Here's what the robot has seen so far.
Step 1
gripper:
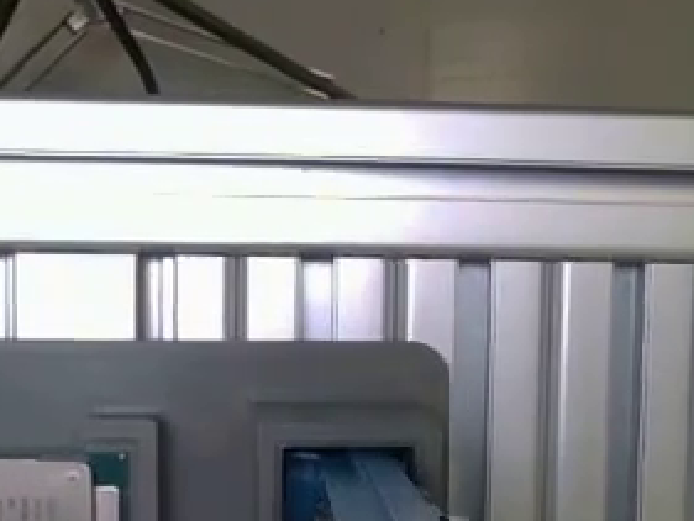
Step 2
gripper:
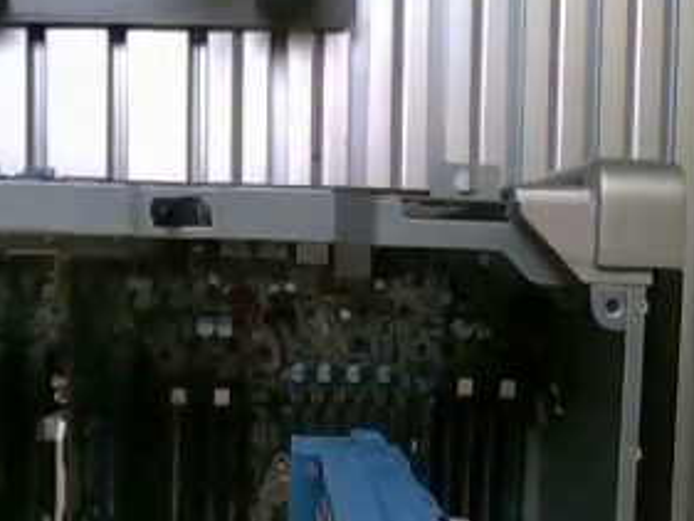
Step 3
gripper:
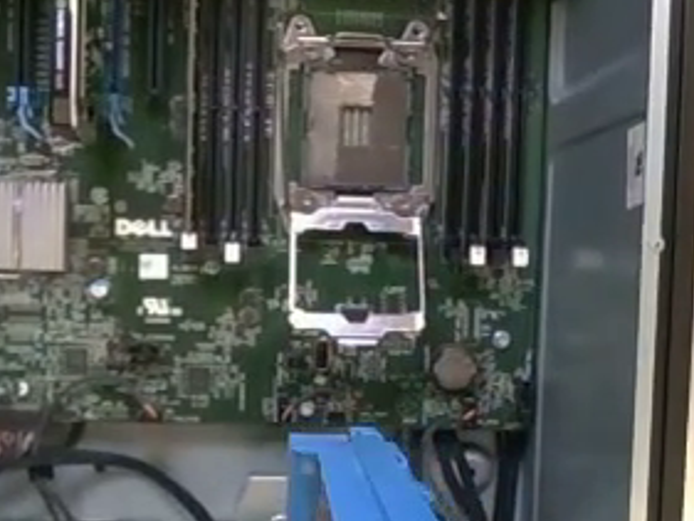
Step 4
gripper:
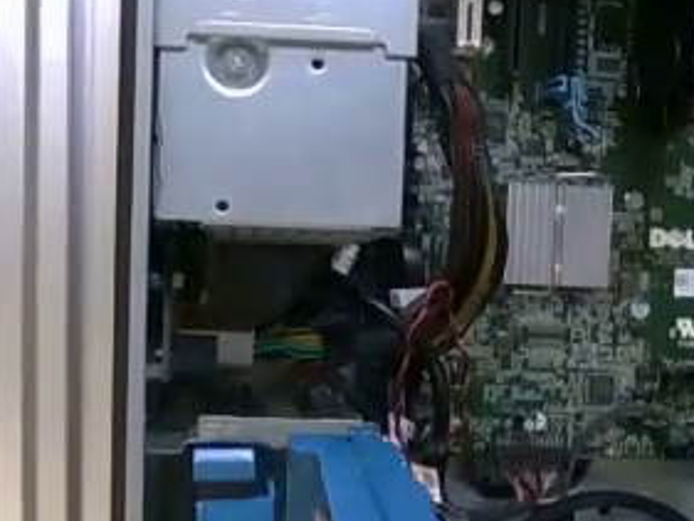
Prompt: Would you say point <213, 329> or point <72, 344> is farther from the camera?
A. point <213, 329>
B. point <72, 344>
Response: B

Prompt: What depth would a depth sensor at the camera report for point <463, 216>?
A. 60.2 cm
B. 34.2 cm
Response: B

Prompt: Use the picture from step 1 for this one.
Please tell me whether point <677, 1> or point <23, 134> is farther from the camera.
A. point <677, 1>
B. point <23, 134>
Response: A

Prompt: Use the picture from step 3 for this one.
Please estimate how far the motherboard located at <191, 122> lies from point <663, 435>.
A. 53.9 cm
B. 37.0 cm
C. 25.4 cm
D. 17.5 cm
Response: C

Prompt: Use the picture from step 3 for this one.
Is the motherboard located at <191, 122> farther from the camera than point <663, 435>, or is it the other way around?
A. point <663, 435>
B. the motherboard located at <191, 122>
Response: B

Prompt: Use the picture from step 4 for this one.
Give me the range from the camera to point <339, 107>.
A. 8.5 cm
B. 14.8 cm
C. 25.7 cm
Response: C

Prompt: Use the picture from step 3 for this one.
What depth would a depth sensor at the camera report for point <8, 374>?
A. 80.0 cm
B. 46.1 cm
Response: B

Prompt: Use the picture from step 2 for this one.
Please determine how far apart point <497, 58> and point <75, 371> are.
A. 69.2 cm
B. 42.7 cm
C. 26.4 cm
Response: C

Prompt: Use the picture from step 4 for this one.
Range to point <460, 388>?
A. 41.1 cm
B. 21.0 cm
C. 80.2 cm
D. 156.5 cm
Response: A

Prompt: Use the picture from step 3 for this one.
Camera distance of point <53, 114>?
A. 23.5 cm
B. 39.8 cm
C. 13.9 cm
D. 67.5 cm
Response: B

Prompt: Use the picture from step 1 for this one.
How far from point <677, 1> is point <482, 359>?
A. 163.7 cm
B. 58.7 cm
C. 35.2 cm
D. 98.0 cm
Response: D

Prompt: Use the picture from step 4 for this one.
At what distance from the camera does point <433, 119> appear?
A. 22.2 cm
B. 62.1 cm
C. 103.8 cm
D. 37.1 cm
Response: D

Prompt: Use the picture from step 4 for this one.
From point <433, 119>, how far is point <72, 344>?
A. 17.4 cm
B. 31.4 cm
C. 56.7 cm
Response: A

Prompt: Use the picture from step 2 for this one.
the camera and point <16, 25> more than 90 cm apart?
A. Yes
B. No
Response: B

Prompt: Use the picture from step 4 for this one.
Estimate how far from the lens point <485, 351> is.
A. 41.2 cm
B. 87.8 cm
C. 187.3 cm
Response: A

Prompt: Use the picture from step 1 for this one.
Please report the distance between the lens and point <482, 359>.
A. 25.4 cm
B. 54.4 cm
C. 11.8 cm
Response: A

